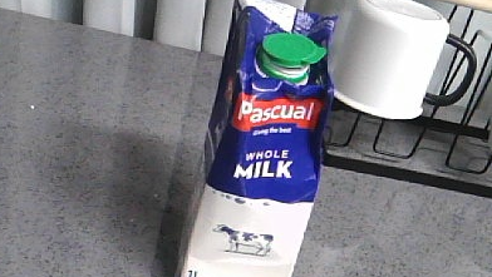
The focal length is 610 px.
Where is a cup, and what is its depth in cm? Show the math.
Pixel: (388, 54)
Edges: (384, 117), (427, 6)
Span in the image = sqrt((427 - 384)^2 + (117 - 6)^2) = 119 px
Real span: about 10.7 cm
Depth = focal length * real span / span in the image = 610 * 10.7 / 119 = 54.8 cm
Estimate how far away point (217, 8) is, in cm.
71.9
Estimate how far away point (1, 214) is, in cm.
45.2
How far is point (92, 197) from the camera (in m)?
0.492
